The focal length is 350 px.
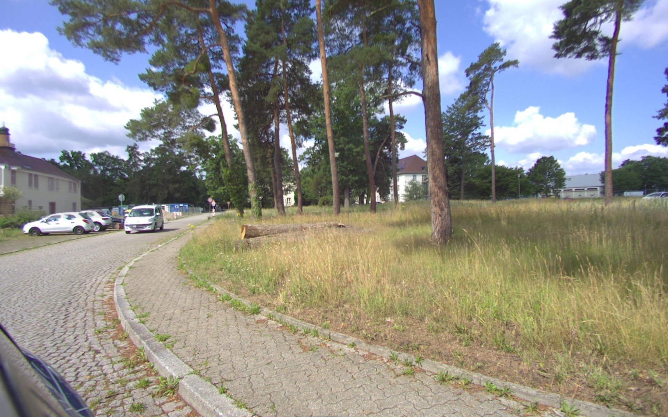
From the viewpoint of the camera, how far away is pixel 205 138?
3018 centimetres

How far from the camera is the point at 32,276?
8.43 m

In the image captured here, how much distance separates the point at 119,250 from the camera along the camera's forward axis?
45.2 feet

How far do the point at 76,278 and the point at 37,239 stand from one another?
18737 millimetres

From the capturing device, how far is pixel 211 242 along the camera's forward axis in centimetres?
1085

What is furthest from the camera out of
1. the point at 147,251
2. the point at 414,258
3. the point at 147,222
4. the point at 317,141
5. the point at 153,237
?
the point at 317,141

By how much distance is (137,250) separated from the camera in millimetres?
13958

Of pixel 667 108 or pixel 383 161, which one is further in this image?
pixel 383 161

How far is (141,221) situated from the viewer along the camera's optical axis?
22678 millimetres

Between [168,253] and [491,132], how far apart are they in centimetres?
4805

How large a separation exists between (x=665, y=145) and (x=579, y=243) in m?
37.9

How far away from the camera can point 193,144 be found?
80.0ft

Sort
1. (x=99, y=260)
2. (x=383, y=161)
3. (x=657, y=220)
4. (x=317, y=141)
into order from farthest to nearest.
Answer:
1. (x=383, y=161)
2. (x=317, y=141)
3. (x=99, y=260)
4. (x=657, y=220)

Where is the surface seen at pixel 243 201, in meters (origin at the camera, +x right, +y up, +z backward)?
(-7.25, 0.46, -29.58)

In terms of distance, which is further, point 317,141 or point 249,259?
point 317,141

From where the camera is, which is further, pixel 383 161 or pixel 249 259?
pixel 383 161

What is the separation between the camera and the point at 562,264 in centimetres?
483

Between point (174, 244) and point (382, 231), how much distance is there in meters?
10.0

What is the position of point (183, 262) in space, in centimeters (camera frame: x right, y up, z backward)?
(-365, -135, -872)

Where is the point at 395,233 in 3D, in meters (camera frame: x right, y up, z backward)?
(1.83, -0.70, -9.62)

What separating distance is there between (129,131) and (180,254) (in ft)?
64.9

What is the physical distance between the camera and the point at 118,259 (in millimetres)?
11133

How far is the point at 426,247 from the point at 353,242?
5.37 feet
